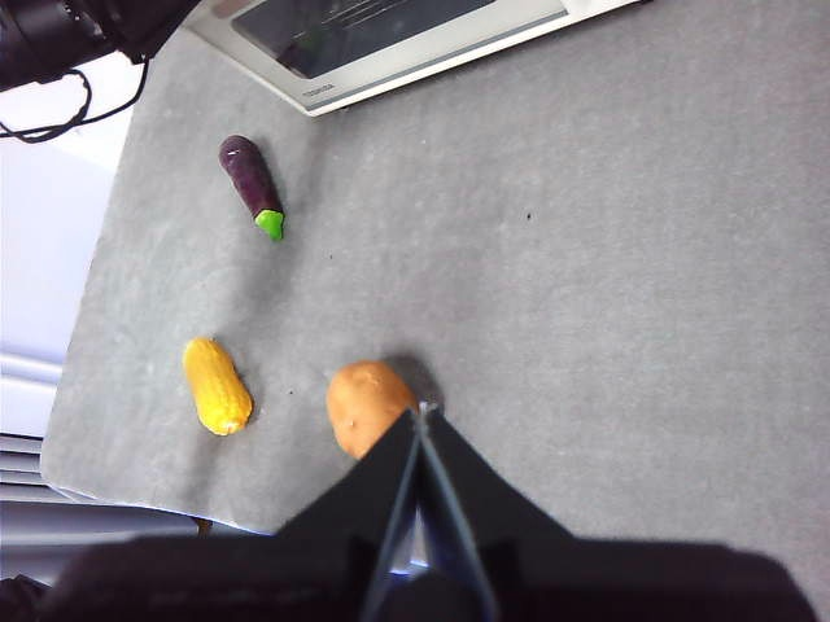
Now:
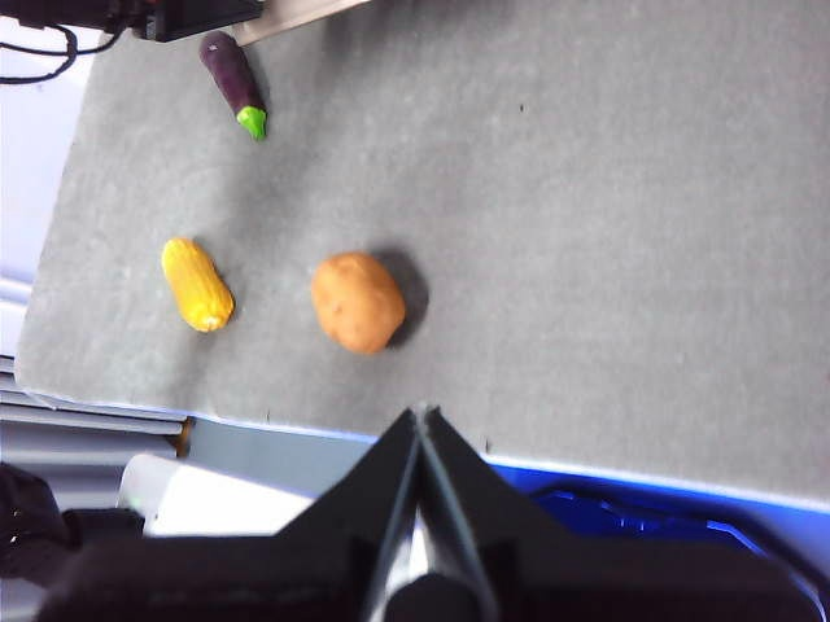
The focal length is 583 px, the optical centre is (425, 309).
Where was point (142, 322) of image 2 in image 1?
[163, 419]
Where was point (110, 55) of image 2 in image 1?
[136, 152]
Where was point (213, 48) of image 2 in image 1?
[232, 153]
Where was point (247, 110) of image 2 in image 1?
[264, 213]
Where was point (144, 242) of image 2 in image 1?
[167, 339]
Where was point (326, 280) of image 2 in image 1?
[341, 394]
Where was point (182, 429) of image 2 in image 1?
hidden
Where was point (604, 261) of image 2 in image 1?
[619, 375]
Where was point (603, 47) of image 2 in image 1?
[606, 158]
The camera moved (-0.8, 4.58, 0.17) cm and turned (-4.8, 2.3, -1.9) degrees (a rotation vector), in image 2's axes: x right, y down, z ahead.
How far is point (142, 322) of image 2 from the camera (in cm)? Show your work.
In image 1: (163, 419)
Lens distortion: small
With the camera's turn undone = (163, 419) rotated by (4.8, -2.3, 1.9) degrees = (135, 362)
Shift in y = 362 - 322 = 40 px
Pixels from centre = 362 - 309 = 53 px
Depth = (focal length · move down - pixels from centre · move ahead) / shift = (583 · 4.58 - 53 · 0.17) / 40 = (2670.14 - 9.01) / 40 = 2661.13 / 40 = 66.5 cm
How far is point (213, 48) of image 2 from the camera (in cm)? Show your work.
In image 1: (232, 153)
Lens distortion: small
With the camera's turn undone = (232, 153) rotated by (4.8, -2.3, 1.9) degrees = (206, 90)
Shift in y = 90 - 48 = 42 px
Pixels from centre = 90 - 309 = -219 px
Depth = (focal length · move down - pixels from centre · move ahead) / shift = (583 · 4.58 - (-219) · 0.17) / 42 = (2670.14 - (-37.23)) / 42 = 2707.37 / 42 = 64.5 cm
